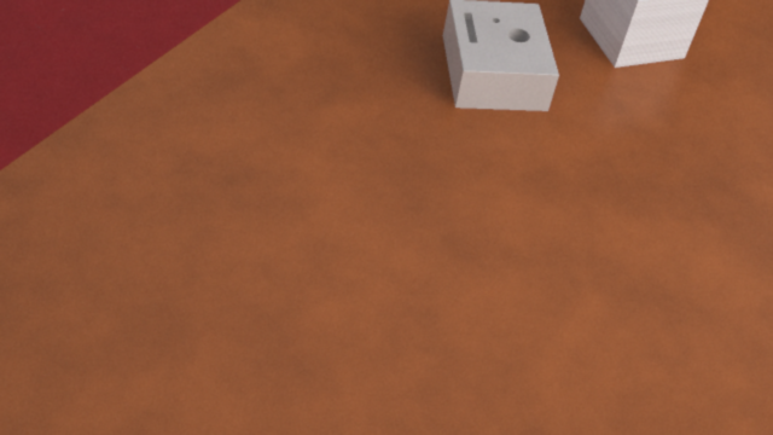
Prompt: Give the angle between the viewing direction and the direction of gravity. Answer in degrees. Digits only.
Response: 43

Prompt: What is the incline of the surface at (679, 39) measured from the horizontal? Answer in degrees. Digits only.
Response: 90

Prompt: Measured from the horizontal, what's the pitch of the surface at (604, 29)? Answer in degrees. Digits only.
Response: 90

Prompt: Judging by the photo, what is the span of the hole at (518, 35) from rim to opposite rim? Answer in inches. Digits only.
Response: 0.7

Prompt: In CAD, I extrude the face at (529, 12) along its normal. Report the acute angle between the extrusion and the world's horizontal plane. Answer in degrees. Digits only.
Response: 90

